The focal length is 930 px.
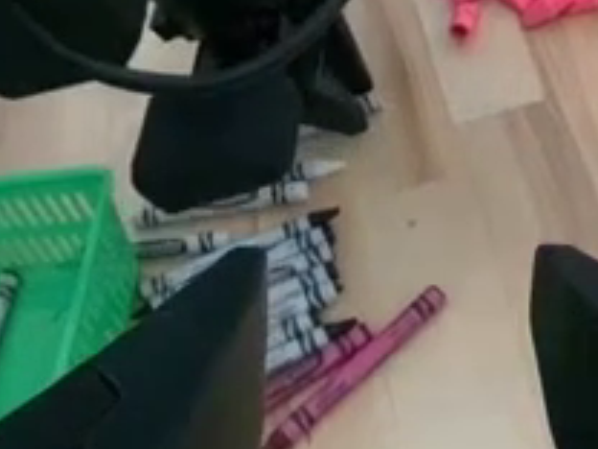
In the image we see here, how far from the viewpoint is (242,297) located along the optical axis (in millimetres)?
90

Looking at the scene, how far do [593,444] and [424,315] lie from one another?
10.59 inches

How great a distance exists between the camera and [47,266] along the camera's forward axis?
42.6cm

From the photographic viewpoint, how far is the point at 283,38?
1.006 feet

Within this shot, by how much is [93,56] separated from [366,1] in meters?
0.233

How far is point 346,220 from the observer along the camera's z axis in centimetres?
39.7

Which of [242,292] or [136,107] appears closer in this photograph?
[242,292]

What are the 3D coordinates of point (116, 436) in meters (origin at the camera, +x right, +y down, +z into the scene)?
(-0.012, 0.014, 0.064)

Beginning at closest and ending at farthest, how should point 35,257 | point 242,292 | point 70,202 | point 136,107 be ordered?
1. point 242,292
2. point 70,202
3. point 35,257
4. point 136,107

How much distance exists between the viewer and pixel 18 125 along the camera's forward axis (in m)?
0.488

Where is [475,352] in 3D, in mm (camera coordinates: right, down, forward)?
(65, 46, 350)

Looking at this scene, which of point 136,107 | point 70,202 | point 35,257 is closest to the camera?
point 70,202

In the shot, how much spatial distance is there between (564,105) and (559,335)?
0.315 m

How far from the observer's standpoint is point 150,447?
0.063 meters

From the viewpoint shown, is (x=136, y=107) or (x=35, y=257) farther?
(x=136, y=107)

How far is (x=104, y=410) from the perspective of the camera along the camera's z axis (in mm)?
68

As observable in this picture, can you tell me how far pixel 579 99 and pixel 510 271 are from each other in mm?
86

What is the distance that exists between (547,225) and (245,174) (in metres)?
0.130

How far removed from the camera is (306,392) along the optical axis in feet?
1.179

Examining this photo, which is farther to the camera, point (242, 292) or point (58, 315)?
point (58, 315)

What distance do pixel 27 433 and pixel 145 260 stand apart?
35.4 centimetres

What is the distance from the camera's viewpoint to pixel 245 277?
0.314 feet

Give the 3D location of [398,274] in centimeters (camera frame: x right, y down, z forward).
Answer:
(4.0, 1.9, 37.7)
